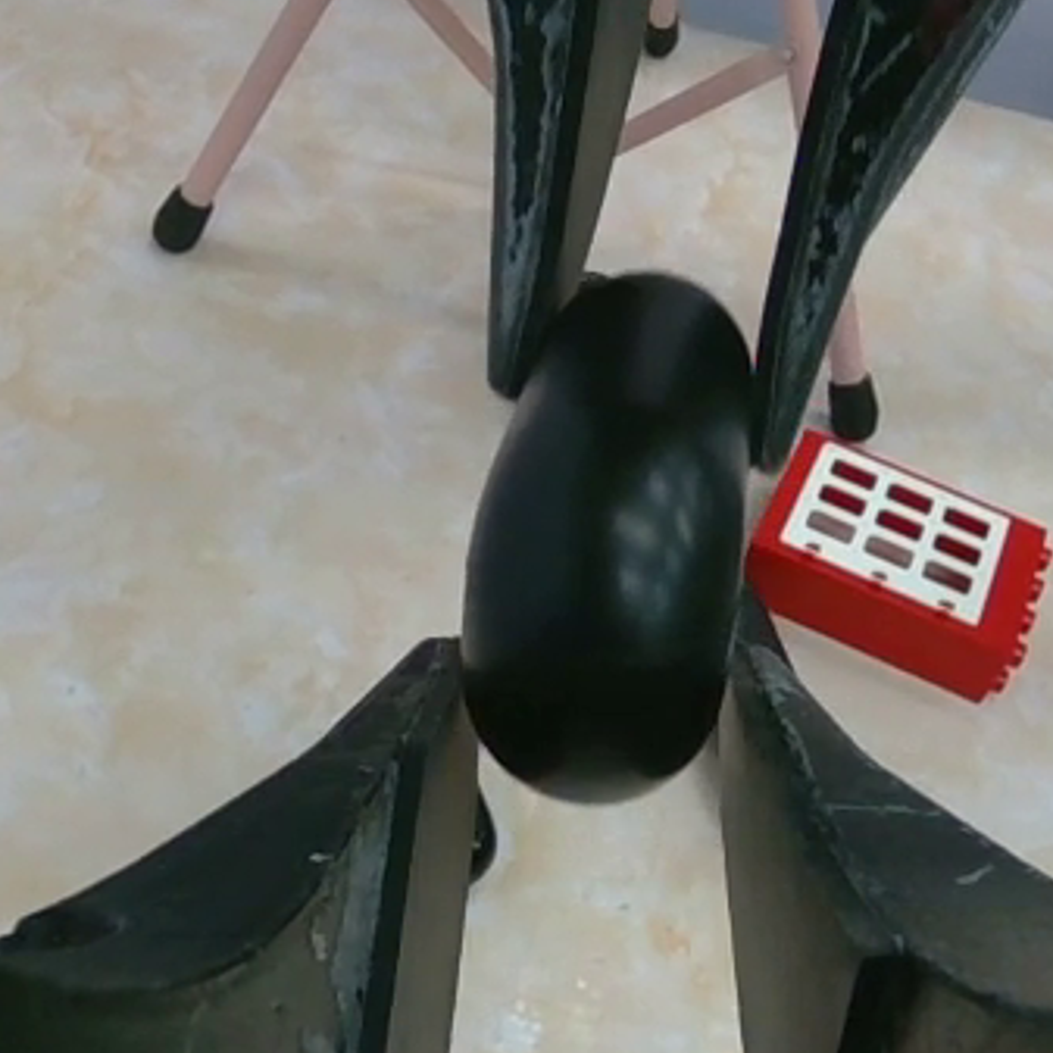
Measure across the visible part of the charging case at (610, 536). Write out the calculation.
Real size ≈ 2.6 cm
Opposite edges: (476, 523), (741, 549)
Size in pixels = √((741 − 476)² + (549 − 523)²) = 266 px
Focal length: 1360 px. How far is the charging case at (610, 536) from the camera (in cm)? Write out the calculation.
Distance = focal length × real size ÷ size in pixels = 1360 × 2.6 ÷ 266 = 13.3 cm
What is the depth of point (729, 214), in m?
0.644
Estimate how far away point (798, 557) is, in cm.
47.0
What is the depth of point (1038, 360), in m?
0.606
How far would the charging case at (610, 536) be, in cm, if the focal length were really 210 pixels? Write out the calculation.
Distance = focal length × real size ÷ size in pixels = 210 × 2.6 ÷ 266 = 2.1 cm
